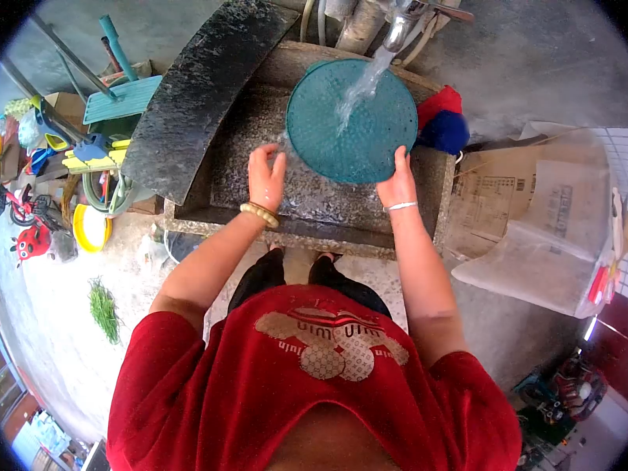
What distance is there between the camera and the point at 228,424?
0.124 meters

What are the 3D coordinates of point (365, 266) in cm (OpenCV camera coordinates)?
(28.5, 16.7, 129.6)

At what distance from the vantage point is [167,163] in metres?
0.408

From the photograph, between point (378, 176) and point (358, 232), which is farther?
point (358, 232)

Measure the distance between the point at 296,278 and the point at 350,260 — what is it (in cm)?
30.0

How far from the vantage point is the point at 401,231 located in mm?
411

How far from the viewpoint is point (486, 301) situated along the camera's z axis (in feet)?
4.186

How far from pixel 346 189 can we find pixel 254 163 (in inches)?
13.53

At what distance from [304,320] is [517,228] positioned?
959 millimetres

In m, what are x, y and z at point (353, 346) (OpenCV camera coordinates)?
(0.043, 0.121, 0.243)

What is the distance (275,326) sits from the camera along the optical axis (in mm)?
243

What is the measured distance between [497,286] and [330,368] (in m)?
0.785

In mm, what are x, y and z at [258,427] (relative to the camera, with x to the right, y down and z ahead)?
(-40, 134, 126)

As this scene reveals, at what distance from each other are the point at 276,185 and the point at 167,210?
25.1 centimetres

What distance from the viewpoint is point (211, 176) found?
0.629 m

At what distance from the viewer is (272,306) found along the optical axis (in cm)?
28.8

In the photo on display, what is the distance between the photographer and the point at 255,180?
1.286 ft

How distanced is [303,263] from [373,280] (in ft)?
1.341

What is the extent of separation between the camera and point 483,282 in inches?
29.32
